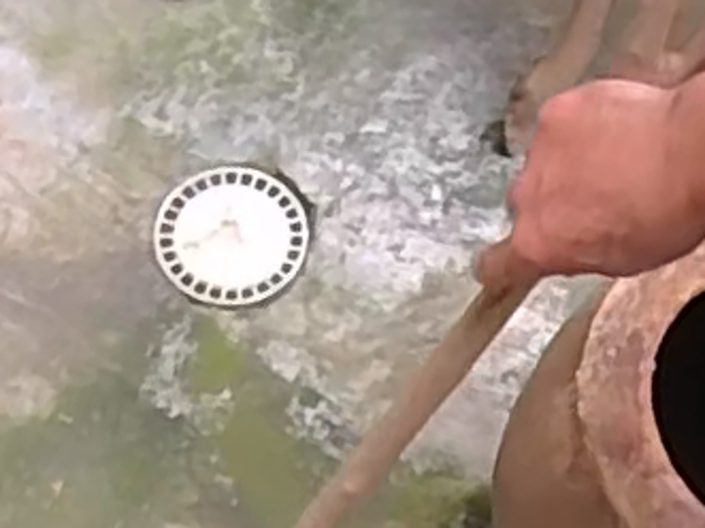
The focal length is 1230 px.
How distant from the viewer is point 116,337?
126.2 centimetres

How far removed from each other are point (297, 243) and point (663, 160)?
882 mm

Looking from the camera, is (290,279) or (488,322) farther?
(290,279)

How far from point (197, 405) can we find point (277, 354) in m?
0.099

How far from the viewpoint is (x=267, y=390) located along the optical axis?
1250mm

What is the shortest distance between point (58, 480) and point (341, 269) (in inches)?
14.27

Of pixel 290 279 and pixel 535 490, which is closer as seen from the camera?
pixel 535 490

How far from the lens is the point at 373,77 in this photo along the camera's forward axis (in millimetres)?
1369

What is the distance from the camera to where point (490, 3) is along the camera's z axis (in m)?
1.387

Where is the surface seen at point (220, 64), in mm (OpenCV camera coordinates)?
(-148, -224, 1374)

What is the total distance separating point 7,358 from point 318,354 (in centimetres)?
31.8

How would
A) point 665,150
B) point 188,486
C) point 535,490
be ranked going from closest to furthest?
point 665,150
point 535,490
point 188,486

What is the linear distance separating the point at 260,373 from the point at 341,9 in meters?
0.430

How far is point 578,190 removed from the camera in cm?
48.4

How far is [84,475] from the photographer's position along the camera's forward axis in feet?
3.883

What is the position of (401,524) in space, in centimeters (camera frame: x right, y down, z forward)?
(4.6, 24.8, 118.7)

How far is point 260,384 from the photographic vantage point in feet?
4.113

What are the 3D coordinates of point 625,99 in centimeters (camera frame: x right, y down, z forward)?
(10.4, -6.4, 48.5)

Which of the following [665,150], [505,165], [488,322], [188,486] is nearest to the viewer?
[665,150]

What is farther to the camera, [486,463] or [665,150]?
[486,463]

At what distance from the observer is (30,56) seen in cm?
135.3

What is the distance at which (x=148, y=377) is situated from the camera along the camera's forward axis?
1243 mm

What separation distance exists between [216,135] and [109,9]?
19.4cm
